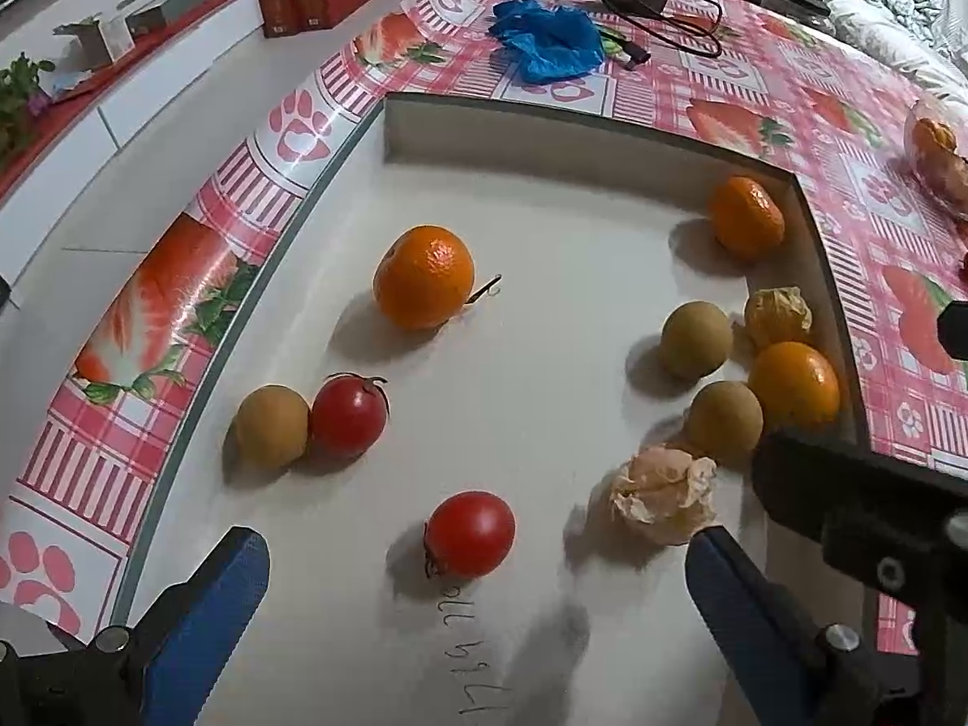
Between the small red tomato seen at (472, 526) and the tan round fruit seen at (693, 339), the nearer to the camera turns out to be the small red tomato.
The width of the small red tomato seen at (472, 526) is 2.3 centimeters.
